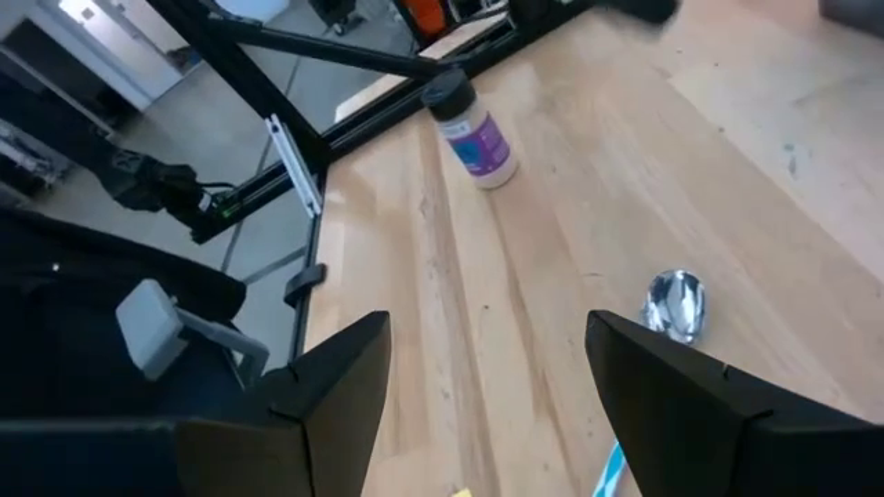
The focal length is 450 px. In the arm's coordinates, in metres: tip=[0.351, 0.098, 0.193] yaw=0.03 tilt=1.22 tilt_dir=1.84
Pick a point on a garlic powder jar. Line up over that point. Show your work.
Garlic powder jar: pixel (471, 131)
Where the gripper would land: below the image
Gap right in the image: about -0.050 m
Gap up in the image: about 0.294 m
Image right, in the arm's axes = (cos(yaw), sin(yaw)) = (cos(0.03), sin(0.03)) = (1.000, 0.030)
Image up, in the arm's axes = (-sin(yaw), cos(yaw)) = (-0.030, 1.000)
Move = gap right * image right + gap up * image up = -0.050 * (1.000, 0.030) + 0.294 * (-0.030, 1.000) = (-0.059, 0.292) m
Goal = tip + move = (0.351, 0.098) + (-0.059, 0.292) = (0.292, 0.390) m
Length of the move = sqrt((-0.059)^2 + 0.292^2) = 0.298 m
Lined up already (within 0.02 m)? 0.298 >= 0.02, so no
